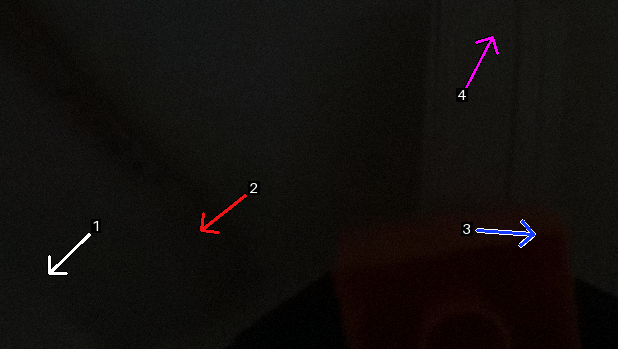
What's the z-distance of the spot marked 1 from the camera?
4.3 inches
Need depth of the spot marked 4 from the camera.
3.6 inches
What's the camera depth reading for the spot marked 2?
4.4 inches
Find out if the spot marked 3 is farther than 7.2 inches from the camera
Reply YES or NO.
NO
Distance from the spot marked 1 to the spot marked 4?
3.4 inches
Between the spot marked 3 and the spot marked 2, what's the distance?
2.5 inches
